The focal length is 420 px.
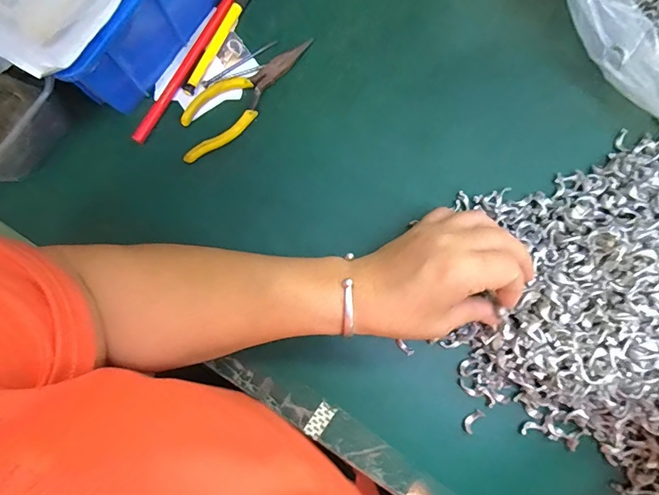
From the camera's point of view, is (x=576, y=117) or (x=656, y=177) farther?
(x=576, y=117)

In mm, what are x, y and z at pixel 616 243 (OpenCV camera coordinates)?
(201, -3, 296)

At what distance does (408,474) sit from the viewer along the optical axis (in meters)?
0.313

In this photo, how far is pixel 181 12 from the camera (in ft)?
1.081

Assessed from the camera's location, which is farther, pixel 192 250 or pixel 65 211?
pixel 65 211

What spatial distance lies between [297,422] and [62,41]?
30.8cm

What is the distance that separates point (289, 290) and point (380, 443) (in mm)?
143

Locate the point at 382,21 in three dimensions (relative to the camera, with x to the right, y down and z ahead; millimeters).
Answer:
(46, -197, 366)

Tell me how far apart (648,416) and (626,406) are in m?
0.015

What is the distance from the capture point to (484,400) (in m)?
0.318

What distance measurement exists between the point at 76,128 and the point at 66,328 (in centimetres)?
20.9

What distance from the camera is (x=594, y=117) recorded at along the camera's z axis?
13.93 inches

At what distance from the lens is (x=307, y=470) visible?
25.1 centimetres

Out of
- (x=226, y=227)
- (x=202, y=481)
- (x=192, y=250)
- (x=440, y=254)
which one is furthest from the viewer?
(x=226, y=227)

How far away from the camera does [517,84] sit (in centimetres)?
36.5

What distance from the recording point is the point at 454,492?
0.311 metres

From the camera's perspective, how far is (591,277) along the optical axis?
1.018ft

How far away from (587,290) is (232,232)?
0.278m

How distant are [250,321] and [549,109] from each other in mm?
306

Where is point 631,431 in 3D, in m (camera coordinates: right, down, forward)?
(0.219, 0.134, 0.307)

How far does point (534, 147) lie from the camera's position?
36.0cm

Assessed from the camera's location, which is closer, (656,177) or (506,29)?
(656,177)

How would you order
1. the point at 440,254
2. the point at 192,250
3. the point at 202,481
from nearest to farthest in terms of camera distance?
the point at 202,481 → the point at 440,254 → the point at 192,250
